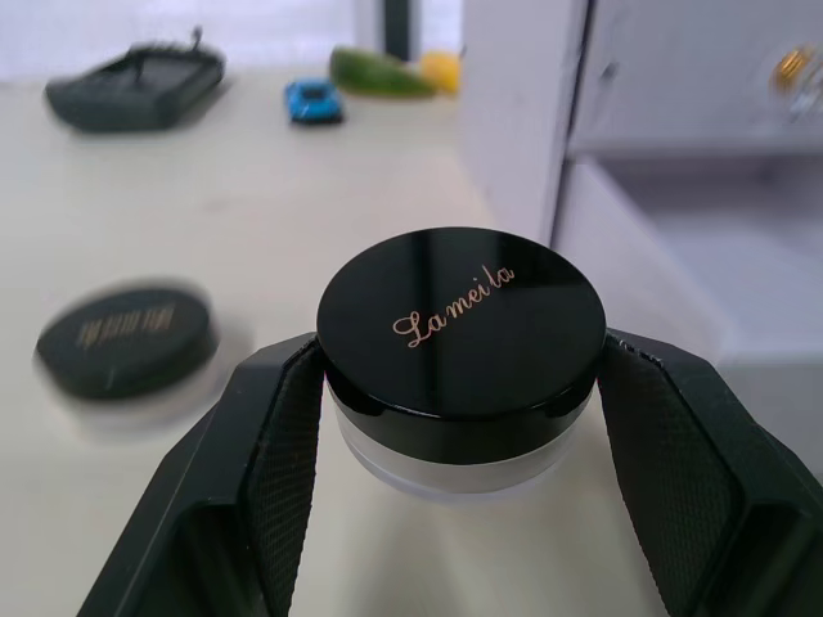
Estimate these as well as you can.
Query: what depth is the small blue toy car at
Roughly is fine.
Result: Roughly 17 inches.
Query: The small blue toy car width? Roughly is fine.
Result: Roughly 2 inches.
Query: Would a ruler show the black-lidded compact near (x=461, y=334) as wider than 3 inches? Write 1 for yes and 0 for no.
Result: 0
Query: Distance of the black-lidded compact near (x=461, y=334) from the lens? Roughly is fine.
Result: Roughly 3 inches.
